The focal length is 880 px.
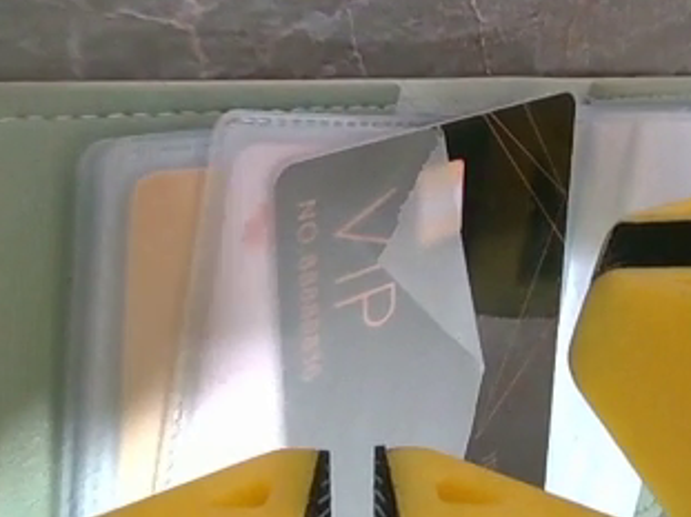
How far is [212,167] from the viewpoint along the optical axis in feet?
0.350

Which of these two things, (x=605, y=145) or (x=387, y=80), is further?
(x=605, y=145)

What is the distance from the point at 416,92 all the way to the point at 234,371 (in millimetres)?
46

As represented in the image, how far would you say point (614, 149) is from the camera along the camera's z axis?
0.160 metres

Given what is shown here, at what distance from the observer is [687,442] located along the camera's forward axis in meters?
0.101

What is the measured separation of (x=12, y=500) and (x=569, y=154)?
97mm

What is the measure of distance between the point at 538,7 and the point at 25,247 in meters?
0.085

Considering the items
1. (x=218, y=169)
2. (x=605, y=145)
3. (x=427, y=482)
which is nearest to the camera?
(x=427, y=482)

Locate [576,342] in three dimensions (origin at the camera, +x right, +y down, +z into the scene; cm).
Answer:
(3.1, 1.1, 12.1)

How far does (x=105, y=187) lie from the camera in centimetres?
9.9

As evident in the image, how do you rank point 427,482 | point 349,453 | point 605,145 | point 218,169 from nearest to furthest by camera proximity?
point 427,482 → point 218,169 → point 349,453 → point 605,145

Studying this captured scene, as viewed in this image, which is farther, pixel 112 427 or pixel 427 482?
pixel 112 427

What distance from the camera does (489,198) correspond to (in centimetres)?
13.7

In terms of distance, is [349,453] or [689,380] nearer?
[689,380]

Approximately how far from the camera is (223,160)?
10.7 centimetres

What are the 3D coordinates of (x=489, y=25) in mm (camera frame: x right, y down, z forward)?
(22, -35, 129)

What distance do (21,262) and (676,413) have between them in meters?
0.076

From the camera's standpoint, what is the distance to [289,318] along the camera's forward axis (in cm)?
12.1

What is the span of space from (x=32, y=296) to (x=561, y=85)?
90 millimetres

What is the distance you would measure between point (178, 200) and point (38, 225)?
1.7 cm

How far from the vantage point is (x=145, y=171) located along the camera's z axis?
0.102m

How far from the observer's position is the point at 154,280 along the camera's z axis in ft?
0.354

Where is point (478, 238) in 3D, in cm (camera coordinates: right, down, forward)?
(2.1, -0.3, 13.9)
